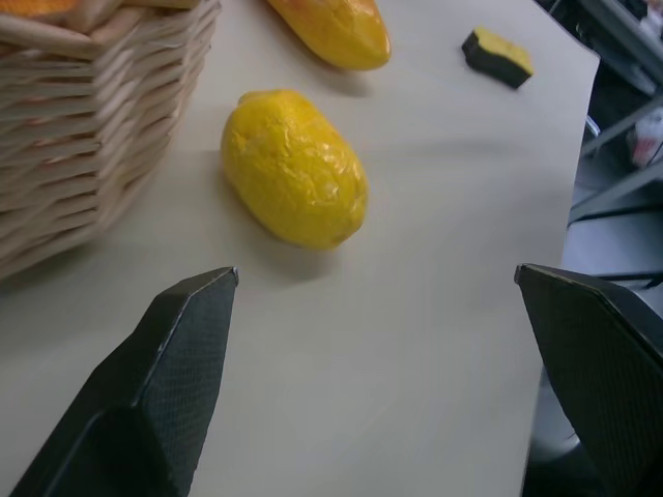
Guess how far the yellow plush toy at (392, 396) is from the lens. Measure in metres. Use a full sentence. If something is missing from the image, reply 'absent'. absent
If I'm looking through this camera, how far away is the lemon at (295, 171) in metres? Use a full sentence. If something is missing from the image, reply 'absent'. The camera's distance to the lemon at (295, 171) comes out to 0.165 m.
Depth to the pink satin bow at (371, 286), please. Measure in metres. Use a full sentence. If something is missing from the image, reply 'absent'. absent
